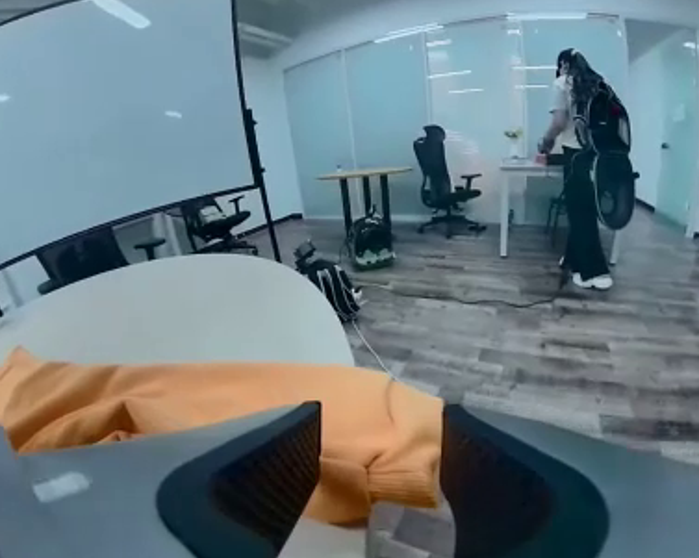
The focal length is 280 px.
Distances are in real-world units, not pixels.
The distance from the spot at (356, 208) to the spot at (295, 102) is 1.87 m.
The z-distance from the camera to the spot at (295, 102) is 3.74 m.
Measured in 3D, the distance from the spot at (258, 245) to the spot at (486, 212) is 2.77 m.
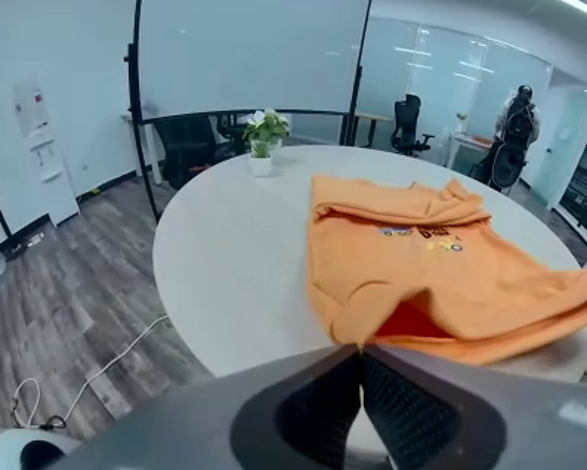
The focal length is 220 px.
The distance from the spot at (294, 118) to the spot at (413, 226) is 4.58 m.
The z-distance from the camera to the spot at (294, 118) is 4.29 m.
Measured in 3D, the distance from the spot at (543, 349) to the spot at (501, 49) is 4.31 m.
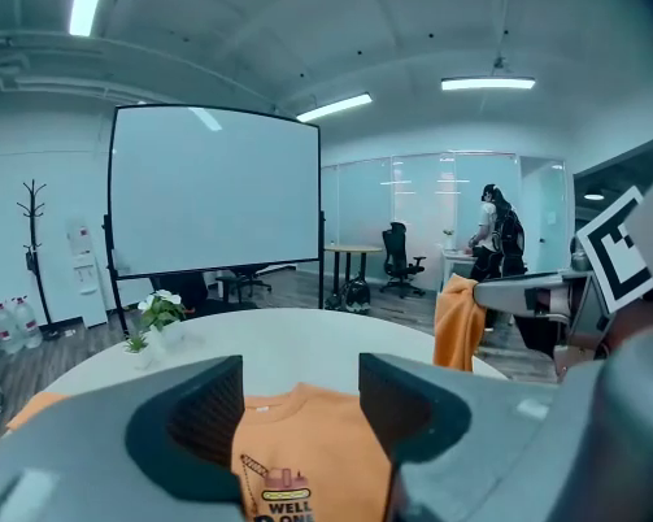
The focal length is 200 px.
The distance from the spot at (429, 195) to the big white screen at (212, 191) is 3.37 m.
The z-distance from the camera to the big white screen at (212, 191) is 0.86 m.
Measured in 3D, the distance from the spot at (320, 343) to the spot at (309, 127) is 1.23 m.
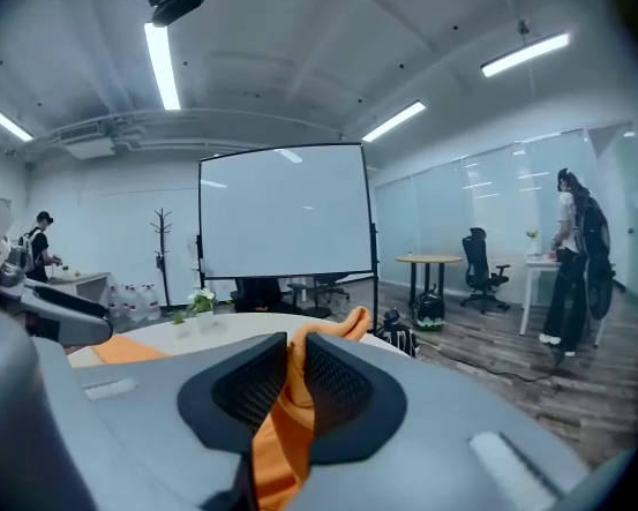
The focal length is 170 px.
The distance from the spot at (197, 152) to the spot at (402, 344) is 3.97 m.
The z-distance from the camera to the spot at (410, 318) is 2.11 m.
Measured in 3D, the distance from the spot at (374, 177) to the spot at (194, 193) is 4.08 m.
